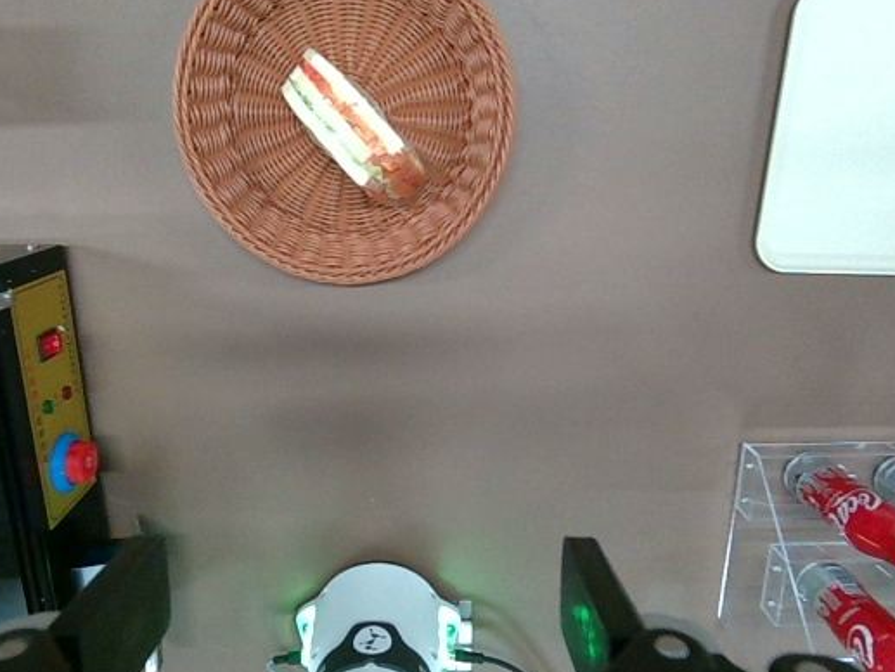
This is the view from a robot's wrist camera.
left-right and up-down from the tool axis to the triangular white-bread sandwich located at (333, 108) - 2.2 inches to the left / 6.6 inches up
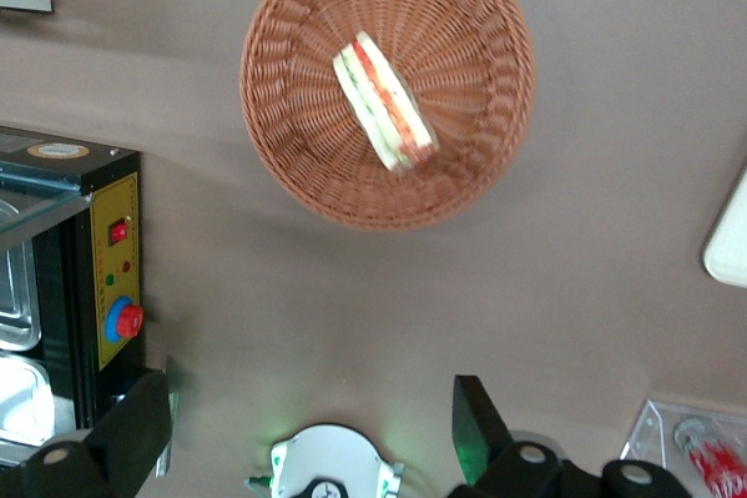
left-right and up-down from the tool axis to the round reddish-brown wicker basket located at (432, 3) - 3.8 inches to the right / 8.7 inches up
